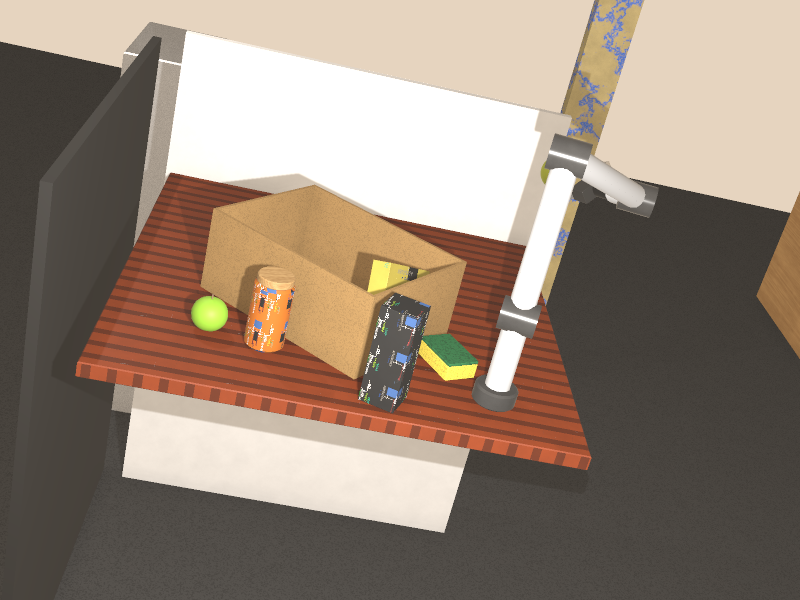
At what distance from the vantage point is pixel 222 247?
2129mm

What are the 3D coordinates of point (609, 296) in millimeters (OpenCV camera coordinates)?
(944, -16, 4994)

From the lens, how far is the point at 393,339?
188.2cm

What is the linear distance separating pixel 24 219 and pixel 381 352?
2866 millimetres

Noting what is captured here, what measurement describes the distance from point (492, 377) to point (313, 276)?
0.37m

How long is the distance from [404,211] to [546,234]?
2.838 ft

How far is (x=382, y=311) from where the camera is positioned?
6.138 ft

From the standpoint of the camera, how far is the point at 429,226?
2.75 m

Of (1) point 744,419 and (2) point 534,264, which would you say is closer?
(2) point 534,264

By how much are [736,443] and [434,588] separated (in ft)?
5.23

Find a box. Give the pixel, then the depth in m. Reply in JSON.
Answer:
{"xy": [393, 352], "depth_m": 1.891}

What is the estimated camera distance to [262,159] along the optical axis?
267.0 cm

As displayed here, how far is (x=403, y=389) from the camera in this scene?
1.94 metres

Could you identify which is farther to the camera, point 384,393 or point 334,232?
point 334,232

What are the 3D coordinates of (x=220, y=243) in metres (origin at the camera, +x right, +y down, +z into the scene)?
(-0.345, -0.109, 2.130)

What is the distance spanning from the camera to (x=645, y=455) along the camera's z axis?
3823mm

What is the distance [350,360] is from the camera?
2002 mm

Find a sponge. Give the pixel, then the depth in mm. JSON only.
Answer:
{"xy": [447, 357], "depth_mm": 2084}

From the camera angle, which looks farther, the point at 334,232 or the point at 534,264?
the point at 334,232
